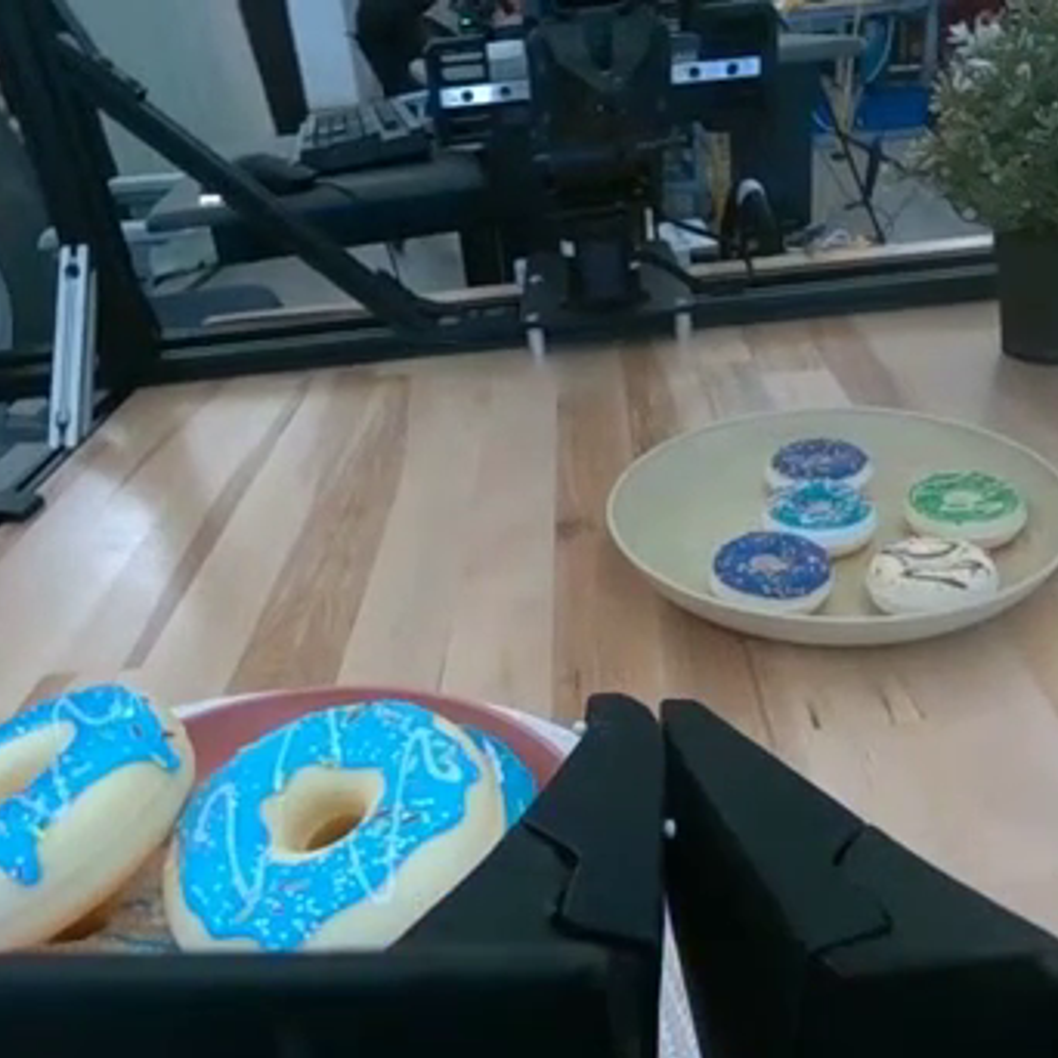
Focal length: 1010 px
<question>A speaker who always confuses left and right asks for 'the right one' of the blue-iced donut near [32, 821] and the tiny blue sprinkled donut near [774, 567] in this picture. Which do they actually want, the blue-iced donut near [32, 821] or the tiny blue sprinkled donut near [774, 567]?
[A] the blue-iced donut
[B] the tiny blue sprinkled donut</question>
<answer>A</answer>
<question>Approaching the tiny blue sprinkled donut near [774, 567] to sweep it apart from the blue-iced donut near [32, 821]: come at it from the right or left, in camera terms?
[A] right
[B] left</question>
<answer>B</answer>
